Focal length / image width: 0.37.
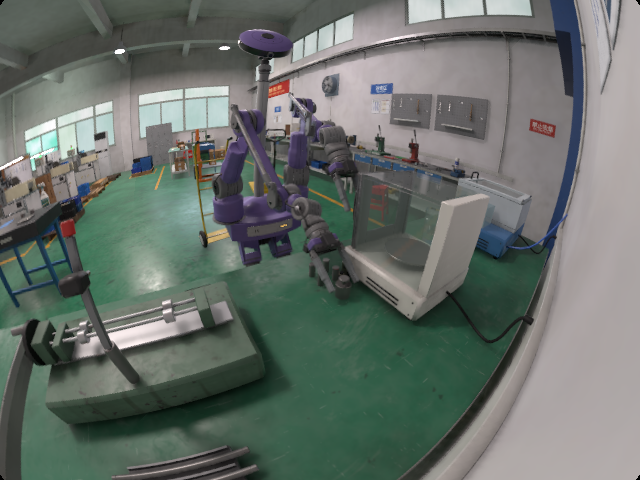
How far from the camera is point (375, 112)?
427.3 cm

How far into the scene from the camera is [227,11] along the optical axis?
4.664 m

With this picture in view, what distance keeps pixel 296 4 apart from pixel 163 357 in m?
8.559

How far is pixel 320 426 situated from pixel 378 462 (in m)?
0.119

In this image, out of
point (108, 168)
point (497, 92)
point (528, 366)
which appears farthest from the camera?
point (108, 168)

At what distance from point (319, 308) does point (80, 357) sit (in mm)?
578

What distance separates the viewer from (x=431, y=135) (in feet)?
11.202

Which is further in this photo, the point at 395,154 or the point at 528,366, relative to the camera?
the point at 395,154

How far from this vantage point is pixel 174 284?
6.029 feet

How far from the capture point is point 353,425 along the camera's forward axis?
12.63 inches

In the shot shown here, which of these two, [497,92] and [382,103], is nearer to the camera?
[497,92]

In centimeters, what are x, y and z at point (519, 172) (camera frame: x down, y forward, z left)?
(-91.1, 234.8, -269.4)

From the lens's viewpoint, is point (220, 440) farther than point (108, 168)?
No

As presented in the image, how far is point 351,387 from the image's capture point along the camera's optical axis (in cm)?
39.3

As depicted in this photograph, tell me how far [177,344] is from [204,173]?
6.857 metres

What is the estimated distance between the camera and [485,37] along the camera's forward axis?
1962 mm

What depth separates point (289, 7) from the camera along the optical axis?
489.0 cm

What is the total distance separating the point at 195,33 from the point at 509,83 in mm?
8408

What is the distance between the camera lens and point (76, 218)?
116.70 inches

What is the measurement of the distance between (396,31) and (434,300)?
4979 millimetres

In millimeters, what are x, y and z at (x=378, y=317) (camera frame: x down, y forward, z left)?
(195, 568, -147)

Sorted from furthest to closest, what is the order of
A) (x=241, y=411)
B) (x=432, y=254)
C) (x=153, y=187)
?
1. (x=153, y=187)
2. (x=432, y=254)
3. (x=241, y=411)

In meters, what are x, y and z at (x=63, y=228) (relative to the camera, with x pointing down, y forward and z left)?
(-0.015, 0.178, 0.328)
